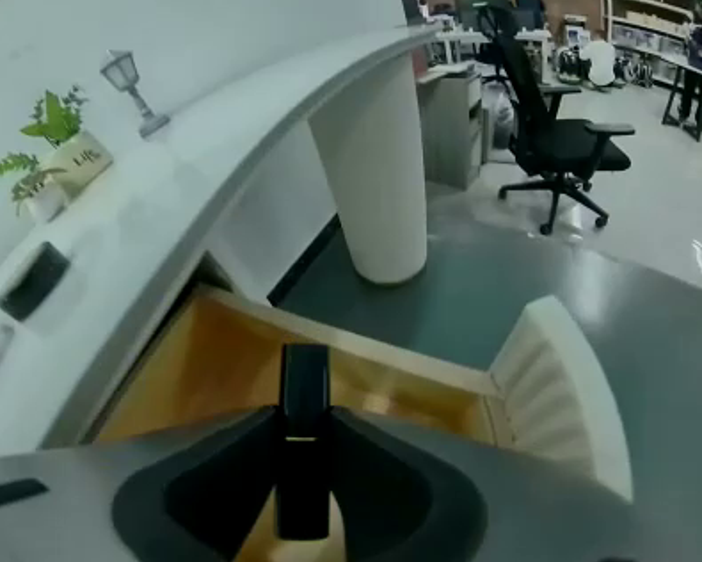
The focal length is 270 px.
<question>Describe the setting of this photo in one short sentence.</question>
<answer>It looks like an office or workshop space with desks, shelves and a swivel chair.</answer>
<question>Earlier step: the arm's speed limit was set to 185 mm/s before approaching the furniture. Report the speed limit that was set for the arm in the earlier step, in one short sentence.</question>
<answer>The arm's speed limit was set to 185 mm/s.</answer>
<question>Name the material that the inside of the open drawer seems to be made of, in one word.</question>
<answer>Wood</answer>
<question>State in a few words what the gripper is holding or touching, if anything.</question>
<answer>Apparently nothing; it's over the drawer</answer>
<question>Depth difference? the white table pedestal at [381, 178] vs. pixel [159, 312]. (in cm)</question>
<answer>about 57.3 cm</answer>
